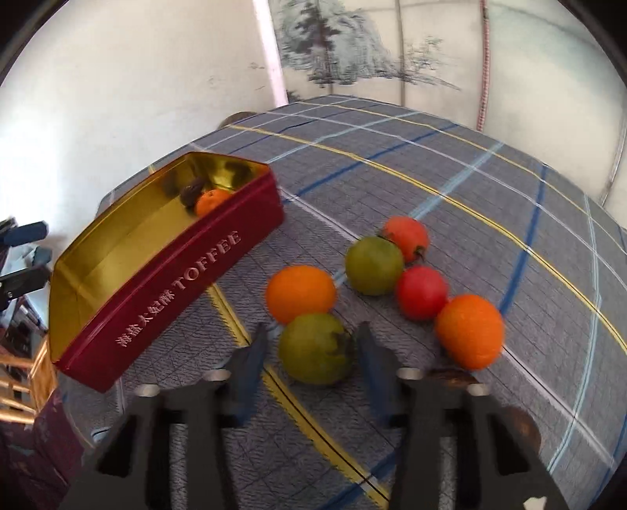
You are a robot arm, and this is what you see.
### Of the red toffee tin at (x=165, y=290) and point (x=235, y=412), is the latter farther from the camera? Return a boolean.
false

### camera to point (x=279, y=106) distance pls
Roughly 158.8 cm.

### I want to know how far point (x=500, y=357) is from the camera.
The camera is 10.6 cm from point (x=500, y=357).

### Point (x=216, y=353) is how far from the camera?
It's 13.6 cm away.

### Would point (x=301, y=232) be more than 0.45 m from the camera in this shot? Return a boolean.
false

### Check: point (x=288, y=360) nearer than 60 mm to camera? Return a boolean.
false

